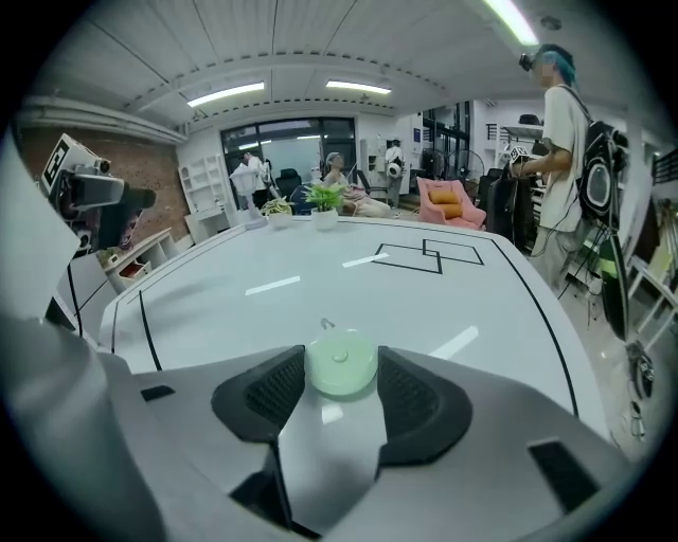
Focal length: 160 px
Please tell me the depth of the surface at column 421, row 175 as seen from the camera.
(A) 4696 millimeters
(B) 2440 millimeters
(A)
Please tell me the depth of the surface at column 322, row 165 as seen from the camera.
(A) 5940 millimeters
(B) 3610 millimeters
(B)
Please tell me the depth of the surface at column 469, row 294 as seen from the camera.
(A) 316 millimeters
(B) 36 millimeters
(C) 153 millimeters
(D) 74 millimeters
(C)
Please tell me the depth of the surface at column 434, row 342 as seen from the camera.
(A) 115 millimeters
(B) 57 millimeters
(A)
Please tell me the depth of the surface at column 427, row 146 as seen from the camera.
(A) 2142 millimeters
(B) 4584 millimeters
(B)
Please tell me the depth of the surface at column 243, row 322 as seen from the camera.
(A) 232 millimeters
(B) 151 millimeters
(B)
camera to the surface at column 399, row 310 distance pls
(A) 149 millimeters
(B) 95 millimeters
(A)
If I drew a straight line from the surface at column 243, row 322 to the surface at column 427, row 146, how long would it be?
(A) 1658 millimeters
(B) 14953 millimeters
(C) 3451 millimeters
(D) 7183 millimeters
(D)
